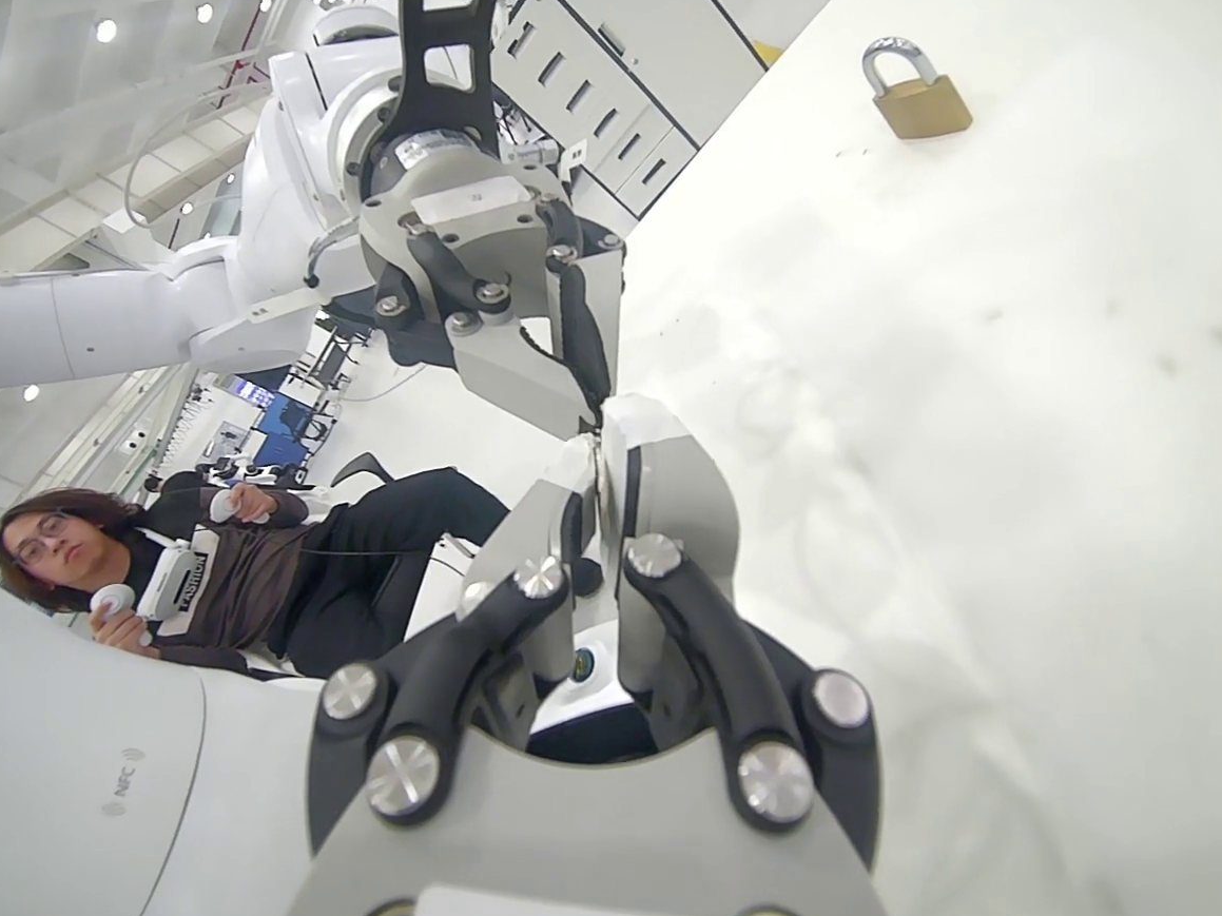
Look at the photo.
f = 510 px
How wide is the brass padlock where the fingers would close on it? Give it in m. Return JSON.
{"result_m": 0.036}

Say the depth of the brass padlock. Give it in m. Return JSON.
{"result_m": 0.263}

